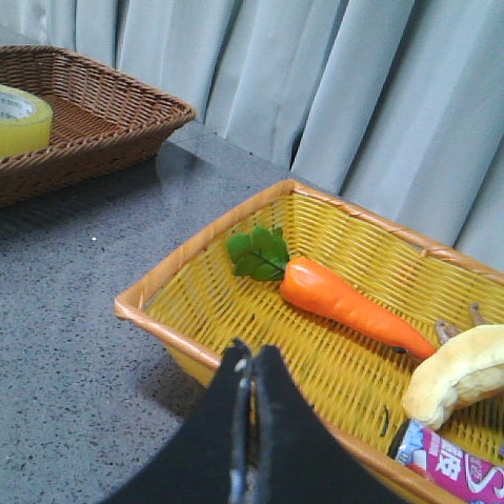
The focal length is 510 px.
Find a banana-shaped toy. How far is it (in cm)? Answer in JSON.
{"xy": [486, 368], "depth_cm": 35.8}
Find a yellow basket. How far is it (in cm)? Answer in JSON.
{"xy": [227, 225], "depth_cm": 41.2}
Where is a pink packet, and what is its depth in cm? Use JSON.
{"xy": [449, 463], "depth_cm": 28.5}
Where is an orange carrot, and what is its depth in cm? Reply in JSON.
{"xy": [349, 304], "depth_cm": 41.5}
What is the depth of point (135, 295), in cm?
31.0
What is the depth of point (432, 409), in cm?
34.8
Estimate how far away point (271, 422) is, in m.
0.081
